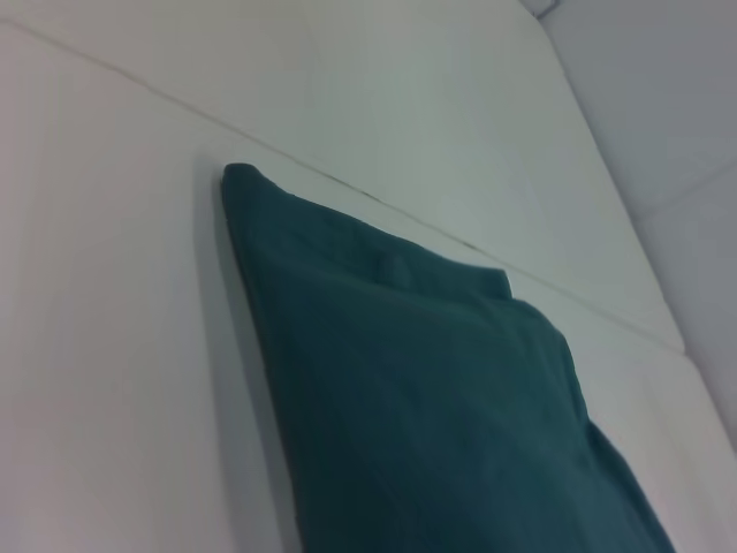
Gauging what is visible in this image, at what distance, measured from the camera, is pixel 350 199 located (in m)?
0.421

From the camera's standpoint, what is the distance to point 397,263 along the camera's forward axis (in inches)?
16.45

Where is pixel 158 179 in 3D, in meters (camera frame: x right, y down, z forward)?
(-0.088, -0.044, 0.307)

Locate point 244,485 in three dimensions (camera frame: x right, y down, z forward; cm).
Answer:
(-4.3, 7.7, 26.4)

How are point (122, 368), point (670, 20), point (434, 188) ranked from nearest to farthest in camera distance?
1. point (122, 368)
2. point (434, 188)
3. point (670, 20)

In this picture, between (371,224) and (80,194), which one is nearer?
(80,194)

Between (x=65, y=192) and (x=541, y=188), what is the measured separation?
53.7 centimetres

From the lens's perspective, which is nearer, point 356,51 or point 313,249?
point 313,249

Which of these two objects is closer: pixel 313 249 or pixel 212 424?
pixel 212 424

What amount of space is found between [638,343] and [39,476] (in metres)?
0.626

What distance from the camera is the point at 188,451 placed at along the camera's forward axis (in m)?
0.252

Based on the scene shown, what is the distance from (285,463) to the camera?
283 mm

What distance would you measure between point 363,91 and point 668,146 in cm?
57.7

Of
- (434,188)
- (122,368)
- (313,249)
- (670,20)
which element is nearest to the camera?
(122,368)

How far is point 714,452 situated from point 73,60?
0.709 meters

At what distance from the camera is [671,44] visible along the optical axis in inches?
37.11

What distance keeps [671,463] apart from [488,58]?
464mm

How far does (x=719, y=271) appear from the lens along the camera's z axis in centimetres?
84.7

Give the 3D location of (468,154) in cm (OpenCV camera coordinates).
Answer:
(9.2, -10.8, 60.2)

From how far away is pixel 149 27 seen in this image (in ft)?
1.168

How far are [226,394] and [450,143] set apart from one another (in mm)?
370

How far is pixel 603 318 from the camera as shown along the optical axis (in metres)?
0.665

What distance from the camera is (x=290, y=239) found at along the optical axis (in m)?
0.349
